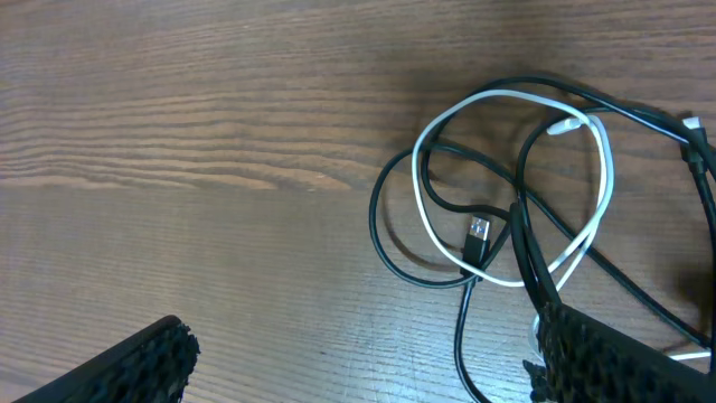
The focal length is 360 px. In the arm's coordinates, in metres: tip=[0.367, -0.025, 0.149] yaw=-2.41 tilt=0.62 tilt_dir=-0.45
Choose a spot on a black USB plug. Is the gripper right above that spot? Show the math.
Black USB plug: pixel (478, 231)
Spot straight below the gripper: (418, 278)
Gap right in the picture ≈ 0.039 m
Gap up in the picture ≈ 0.032 m
Picture right, in the arm's axes = (cos(yaw), sin(yaw)) = (cos(-2.41), sin(-2.41)) = (-0.744, -0.668)
Picture up, in the arm's axes = (-sin(yaw), cos(yaw)) = (0.668, -0.744)
Move = gap right × picture right + gap up × picture up = 0.039 × (-0.744, -0.668) + 0.032 × (0.668, -0.744) = (-0.008, -0.050) m
Target = tip + move = (0.367, -0.025) + (-0.008, -0.050) = (0.359, -0.075) m
Distance to move = √((-0.008)² + (-0.050)²) = 0.051 m
Lined up (within 0.02 m)? 0.051 ≥ 0.02, so no
